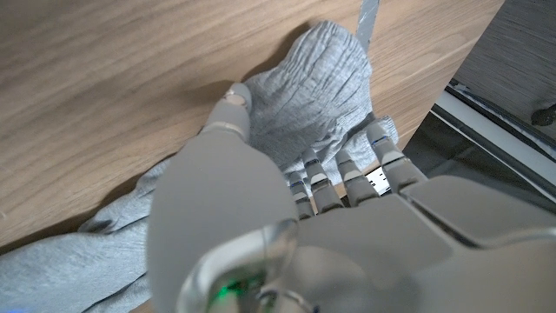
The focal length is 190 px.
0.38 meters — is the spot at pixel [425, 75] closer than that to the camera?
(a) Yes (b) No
a
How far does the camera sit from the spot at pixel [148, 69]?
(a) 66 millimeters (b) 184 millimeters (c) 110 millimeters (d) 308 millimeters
c
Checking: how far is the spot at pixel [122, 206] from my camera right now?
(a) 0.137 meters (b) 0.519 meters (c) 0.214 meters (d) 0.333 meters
a
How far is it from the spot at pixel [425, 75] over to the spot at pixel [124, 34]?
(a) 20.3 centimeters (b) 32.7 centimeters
b
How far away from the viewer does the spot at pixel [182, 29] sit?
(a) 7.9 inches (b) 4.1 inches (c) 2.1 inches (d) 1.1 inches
b
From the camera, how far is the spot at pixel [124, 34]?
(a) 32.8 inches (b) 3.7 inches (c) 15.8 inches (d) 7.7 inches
b
